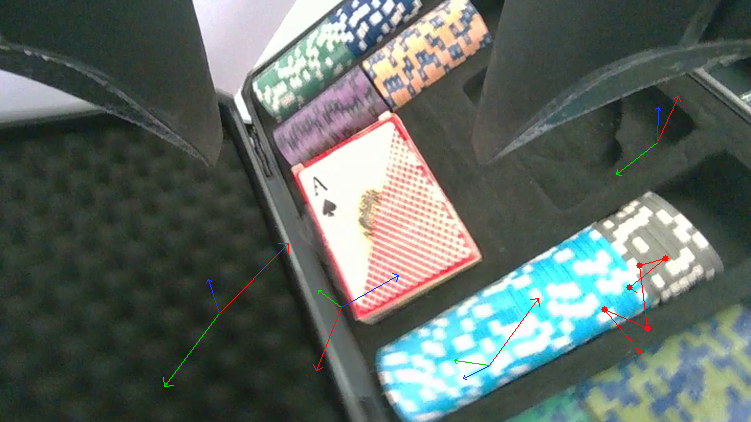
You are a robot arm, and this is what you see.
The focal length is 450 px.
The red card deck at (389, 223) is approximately 6.6 cm in width.
